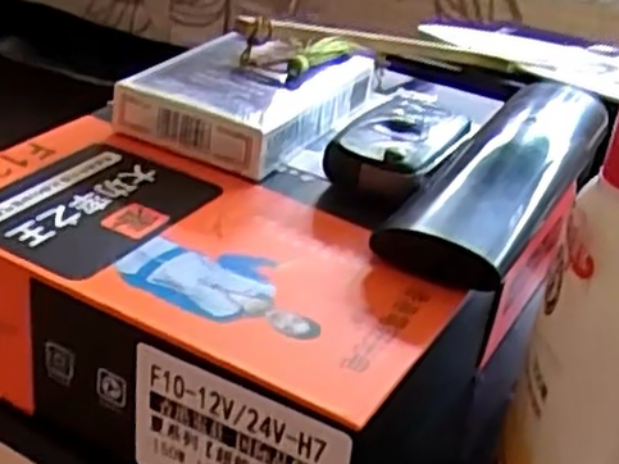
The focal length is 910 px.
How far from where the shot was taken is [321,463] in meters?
0.211

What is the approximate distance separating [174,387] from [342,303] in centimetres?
5.0

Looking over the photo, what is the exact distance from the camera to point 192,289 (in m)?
0.239

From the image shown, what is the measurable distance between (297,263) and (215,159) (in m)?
0.060

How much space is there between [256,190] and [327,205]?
2.3 centimetres

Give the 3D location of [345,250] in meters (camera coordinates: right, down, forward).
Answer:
(0.010, 0.005, 0.265)

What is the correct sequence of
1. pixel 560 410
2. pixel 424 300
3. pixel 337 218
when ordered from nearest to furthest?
pixel 560 410
pixel 424 300
pixel 337 218

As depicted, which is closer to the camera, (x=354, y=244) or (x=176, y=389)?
(x=176, y=389)

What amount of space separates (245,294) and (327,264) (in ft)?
0.098

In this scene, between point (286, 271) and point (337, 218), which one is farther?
point (337, 218)

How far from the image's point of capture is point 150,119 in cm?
30.6

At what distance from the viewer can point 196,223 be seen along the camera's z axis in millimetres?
267

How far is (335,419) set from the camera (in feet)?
0.666

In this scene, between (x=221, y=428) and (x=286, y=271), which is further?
(x=286, y=271)

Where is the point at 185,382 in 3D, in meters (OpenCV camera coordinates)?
(-0.030, 0.037, 0.222)

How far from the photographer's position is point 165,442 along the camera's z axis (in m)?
0.235

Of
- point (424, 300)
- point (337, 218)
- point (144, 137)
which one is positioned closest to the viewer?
point (424, 300)

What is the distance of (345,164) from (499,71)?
0.167 metres

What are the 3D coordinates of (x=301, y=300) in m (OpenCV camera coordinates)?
(-0.002, 0.018, 0.241)

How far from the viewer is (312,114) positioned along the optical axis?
31.4cm

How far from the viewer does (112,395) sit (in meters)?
0.237

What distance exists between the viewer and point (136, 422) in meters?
0.237
